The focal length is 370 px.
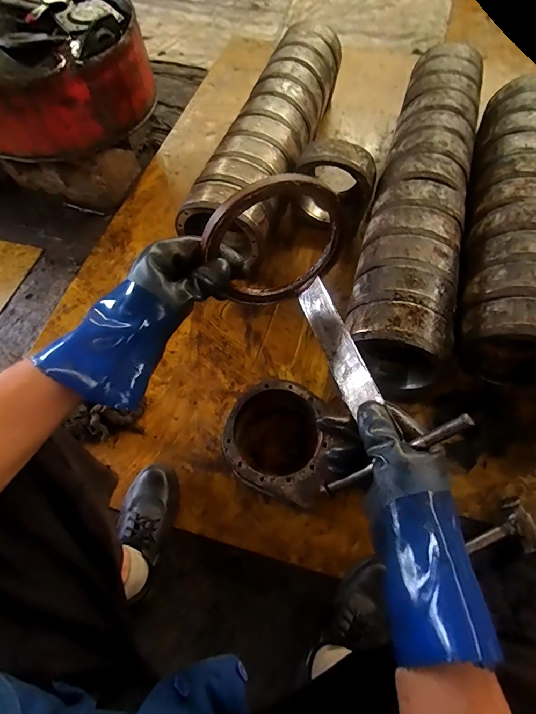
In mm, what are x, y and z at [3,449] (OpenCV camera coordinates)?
(-227, 79, 317)

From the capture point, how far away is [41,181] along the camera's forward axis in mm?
1152

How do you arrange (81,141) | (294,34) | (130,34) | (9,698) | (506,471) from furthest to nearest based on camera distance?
(294,34)
(81,141)
(130,34)
(506,471)
(9,698)

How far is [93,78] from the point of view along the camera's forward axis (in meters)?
0.863

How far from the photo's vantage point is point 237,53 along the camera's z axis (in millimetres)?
1530

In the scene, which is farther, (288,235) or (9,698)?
(288,235)

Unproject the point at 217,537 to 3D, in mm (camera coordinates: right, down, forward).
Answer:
(-103, 370, 755)

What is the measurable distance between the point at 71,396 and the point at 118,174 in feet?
3.376

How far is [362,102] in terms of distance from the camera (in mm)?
1386

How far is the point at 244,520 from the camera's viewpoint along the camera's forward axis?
77.0 cm

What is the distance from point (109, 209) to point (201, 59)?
916 millimetres

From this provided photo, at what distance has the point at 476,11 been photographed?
5.415 ft

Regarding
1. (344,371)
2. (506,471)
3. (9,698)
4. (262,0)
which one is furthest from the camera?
(262,0)

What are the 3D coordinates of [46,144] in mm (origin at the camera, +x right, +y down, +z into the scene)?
(-605, -580, 1008)

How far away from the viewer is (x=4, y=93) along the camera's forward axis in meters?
0.841

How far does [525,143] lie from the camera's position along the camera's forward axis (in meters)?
0.923

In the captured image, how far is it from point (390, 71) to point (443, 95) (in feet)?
2.094

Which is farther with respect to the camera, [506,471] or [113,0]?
[113,0]

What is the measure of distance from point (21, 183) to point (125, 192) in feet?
1.090

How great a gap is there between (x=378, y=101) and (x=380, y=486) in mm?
1564

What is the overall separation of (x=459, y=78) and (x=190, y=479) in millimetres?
1287

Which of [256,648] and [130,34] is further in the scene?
[130,34]

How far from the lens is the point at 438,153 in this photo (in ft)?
2.959
